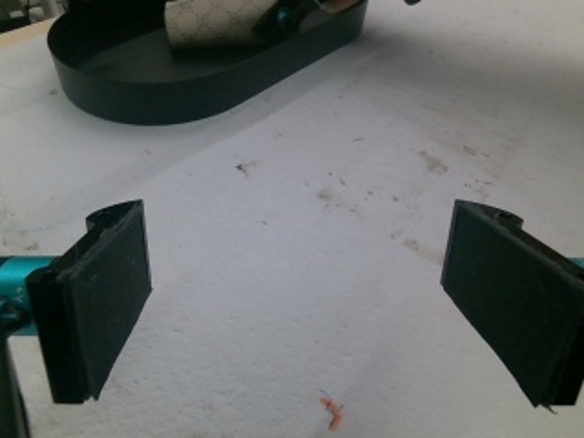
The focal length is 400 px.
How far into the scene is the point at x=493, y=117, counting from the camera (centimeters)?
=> 29.3cm
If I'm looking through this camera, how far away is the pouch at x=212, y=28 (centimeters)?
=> 31.0cm
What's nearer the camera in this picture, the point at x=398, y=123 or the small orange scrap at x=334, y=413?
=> the small orange scrap at x=334, y=413
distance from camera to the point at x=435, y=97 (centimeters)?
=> 30.6cm
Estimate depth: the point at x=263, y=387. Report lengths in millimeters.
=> 148mm
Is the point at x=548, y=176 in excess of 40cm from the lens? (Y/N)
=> N
